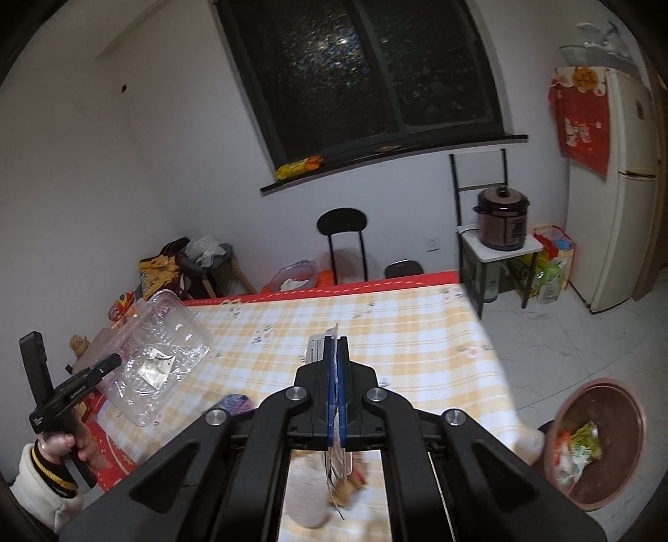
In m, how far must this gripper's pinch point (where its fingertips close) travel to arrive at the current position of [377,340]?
0.405

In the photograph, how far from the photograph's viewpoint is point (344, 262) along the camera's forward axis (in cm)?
158.0

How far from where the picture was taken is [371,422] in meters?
0.071

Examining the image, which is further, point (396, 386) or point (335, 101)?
point (335, 101)

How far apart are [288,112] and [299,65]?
295mm

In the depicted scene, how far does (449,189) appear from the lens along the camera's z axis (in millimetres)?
1264

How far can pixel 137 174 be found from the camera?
48.18 inches

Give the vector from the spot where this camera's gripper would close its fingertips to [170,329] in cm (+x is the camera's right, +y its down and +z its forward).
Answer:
(-22.5, 3.5, 17.1)

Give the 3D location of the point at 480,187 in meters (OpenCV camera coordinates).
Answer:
(0.836, -0.508, 1.220)

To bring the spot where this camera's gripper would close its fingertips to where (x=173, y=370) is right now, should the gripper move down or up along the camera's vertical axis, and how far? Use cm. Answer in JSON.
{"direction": "down", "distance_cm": 9.1}

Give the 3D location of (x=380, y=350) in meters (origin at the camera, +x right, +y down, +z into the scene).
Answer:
(0.094, 0.145, 0.488)

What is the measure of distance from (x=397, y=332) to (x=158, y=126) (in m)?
1.720

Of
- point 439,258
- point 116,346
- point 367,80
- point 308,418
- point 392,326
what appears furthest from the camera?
point 439,258

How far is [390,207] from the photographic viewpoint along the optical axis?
4.479 feet

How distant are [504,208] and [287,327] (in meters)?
1.012

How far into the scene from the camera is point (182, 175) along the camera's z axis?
1.313 m

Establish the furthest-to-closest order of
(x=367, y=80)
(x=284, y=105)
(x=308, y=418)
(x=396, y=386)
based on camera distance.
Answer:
(x=284, y=105)
(x=367, y=80)
(x=396, y=386)
(x=308, y=418)

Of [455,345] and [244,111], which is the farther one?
[244,111]

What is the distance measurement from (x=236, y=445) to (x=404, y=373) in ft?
1.360

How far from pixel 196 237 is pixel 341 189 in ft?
3.331

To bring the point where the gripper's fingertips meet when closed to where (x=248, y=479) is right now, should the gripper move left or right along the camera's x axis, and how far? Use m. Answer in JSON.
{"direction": "left", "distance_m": 0.021}

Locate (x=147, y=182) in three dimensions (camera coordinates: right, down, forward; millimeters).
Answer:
(-1249, -640, 1318)

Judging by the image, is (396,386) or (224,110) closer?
(396,386)

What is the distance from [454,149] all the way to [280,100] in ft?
3.216

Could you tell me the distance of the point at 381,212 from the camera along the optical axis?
4.547ft

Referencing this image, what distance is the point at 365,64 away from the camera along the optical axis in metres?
1.013

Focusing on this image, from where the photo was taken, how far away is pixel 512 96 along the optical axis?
0.885 m
